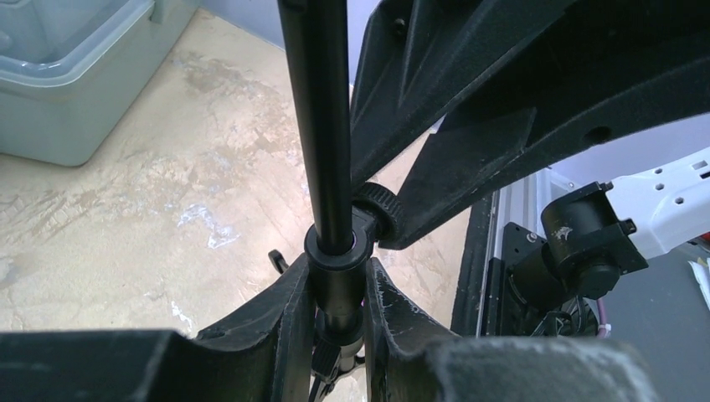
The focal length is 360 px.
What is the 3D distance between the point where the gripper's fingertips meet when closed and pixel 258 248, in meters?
0.227

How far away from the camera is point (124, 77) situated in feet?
1.172

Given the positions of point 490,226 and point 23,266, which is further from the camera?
point 490,226

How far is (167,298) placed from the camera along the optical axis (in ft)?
0.976

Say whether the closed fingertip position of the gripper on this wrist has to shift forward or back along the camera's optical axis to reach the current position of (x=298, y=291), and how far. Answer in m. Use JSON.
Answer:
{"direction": "back", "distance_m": 0.048}

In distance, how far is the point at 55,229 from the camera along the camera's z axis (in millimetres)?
300

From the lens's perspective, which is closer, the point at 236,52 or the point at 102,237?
the point at 102,237

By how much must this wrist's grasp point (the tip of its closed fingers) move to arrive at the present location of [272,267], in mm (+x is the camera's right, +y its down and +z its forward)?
(-76, 38, 199)

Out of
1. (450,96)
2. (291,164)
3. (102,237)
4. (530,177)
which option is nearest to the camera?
(450,96)

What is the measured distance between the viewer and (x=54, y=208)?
310 millimetres

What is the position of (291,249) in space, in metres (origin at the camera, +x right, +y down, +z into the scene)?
(-0.069, 0.048, 0.367)

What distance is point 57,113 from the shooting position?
27.9cm

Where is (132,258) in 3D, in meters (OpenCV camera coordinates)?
(-0.195, 0.048, 0.307)

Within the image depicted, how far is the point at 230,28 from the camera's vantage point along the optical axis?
581 mm

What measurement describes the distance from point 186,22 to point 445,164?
0.542 metres

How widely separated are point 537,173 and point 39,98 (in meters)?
0.642

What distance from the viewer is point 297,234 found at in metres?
0.381

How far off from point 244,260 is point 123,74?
0.218 meters

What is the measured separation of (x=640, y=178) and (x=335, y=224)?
1.110 ft

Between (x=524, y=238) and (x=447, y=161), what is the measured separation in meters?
0.415

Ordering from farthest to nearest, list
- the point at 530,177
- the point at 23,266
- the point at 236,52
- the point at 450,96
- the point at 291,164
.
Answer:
the point at 530,177, the point at 236,52, the point at 291,164, the point at 23,266, the point at 450,96

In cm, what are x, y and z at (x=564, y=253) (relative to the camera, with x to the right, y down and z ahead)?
(19.1, 4.7, 33.4)

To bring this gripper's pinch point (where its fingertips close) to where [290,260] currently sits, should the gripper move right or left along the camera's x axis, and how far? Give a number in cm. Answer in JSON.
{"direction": "left", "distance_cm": 6.2}

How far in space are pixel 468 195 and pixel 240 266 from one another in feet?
0.883

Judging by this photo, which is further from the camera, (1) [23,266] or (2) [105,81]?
(2) [105,81]

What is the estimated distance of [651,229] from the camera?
0.975 feet

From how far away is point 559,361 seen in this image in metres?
0.032
